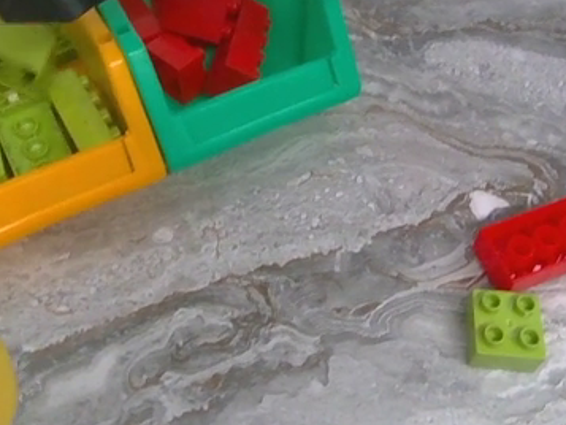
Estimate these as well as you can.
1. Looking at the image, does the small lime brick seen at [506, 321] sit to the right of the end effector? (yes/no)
Yes
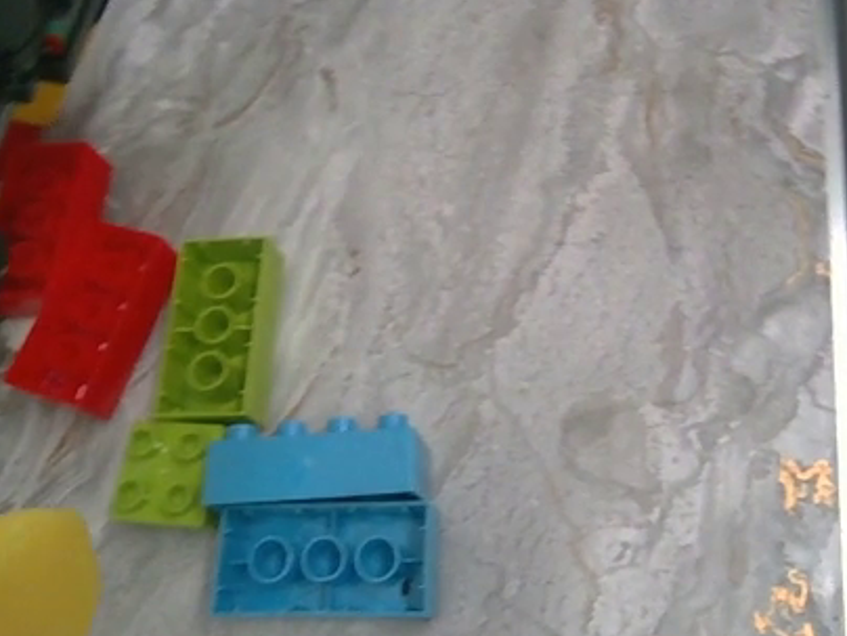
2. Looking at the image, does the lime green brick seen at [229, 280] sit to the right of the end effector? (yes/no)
No
